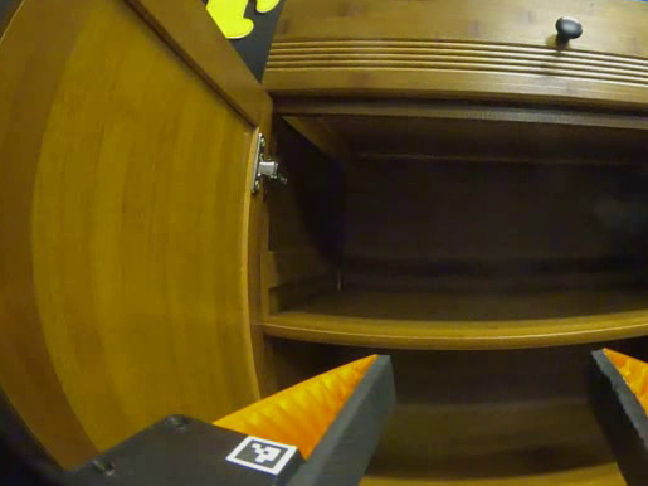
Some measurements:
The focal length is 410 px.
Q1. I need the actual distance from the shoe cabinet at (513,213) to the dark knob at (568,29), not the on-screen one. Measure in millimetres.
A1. 394 millimetres

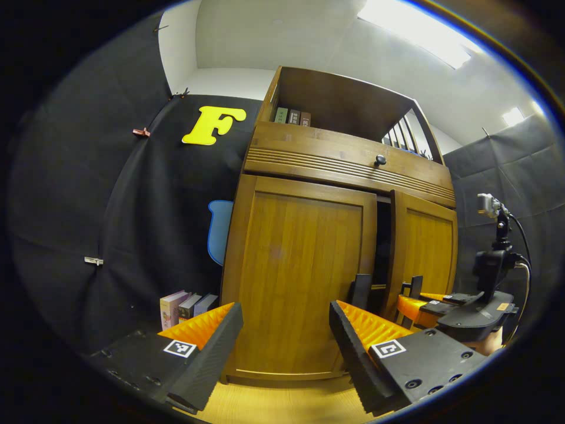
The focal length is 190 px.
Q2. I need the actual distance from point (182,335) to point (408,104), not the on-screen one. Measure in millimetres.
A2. 993 millimetres

